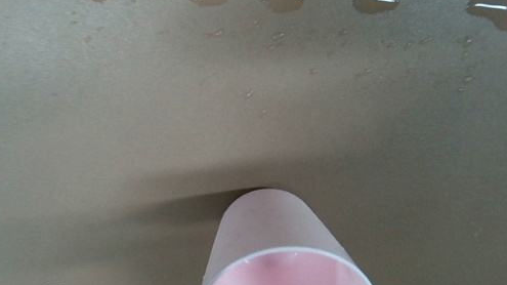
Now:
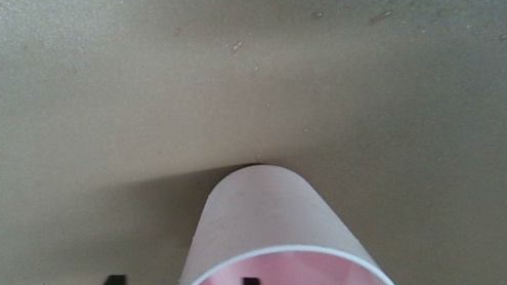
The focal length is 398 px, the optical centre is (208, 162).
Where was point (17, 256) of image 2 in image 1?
[60, 262]
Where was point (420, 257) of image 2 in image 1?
[401, 269]
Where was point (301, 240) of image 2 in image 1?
[298, 244]
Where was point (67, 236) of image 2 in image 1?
[103, 245]
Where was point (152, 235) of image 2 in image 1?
[174, 246]
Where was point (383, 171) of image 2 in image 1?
[368, 195]
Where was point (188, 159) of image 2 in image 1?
[208, 183]
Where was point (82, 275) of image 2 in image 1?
[114, 279]
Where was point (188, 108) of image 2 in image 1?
[209, 141]
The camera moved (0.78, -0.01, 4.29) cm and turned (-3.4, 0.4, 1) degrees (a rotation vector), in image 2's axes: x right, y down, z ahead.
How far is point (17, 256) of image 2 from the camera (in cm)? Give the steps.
Same point in image 1: (60, 262)
Lens distortion: small
Without the rotation = (60, 262) rotated by (3.4, -0.4, -1) degrees = (60, 240)
Disparity in x = 60 − 17 = 43 px
Pixels from centre = 60 − 208 = -148 px
Depth = (focal length × move right − pixels from centre × move ahead) / disparity = (398 × 0.78 − (-148) × 4.29) / 43 = (310.44 − (-634.92)) / 43 = 945.36 / 43 = 22.0 cm
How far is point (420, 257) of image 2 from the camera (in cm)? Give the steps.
Same point in image 1: (401, 269)
Lens distortion: small
Without the rotation = (401, 269) rotated by (3.4, -0.4, -1) degrees = (397, 240)
Disparity in x = 397 − 420 = -23 px
Pixels from centre = 397 − 208 = 189 px
Depth = (focal length × move right − pixels from centre × move ahead) / disparity = (398 × 0.78 − 189 × 4.29) / (-23) = (310.44 − 810.81) / (-23) = -500.37 / (-23) = 21.8 cm
